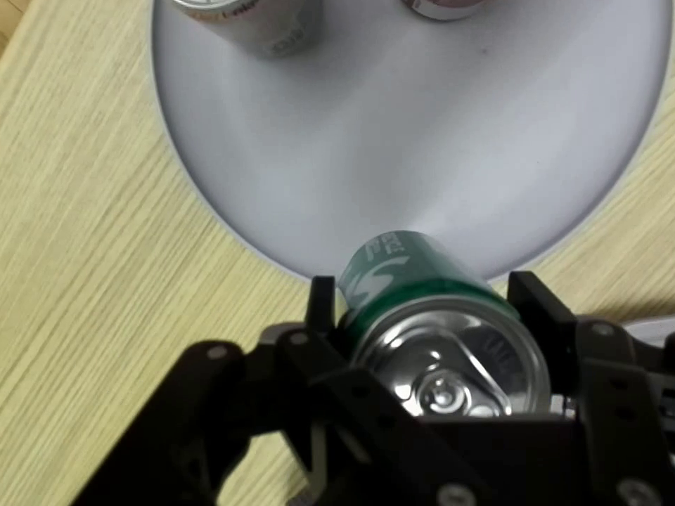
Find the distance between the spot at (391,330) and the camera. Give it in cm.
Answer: 13.4 centimetres
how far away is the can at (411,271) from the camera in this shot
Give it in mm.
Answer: 152 millimetres
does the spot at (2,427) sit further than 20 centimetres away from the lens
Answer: yes
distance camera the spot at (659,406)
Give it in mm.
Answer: 117 millimetres
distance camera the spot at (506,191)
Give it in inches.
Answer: 11.4 inches
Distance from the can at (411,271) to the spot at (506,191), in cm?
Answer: 16.1 centimetres
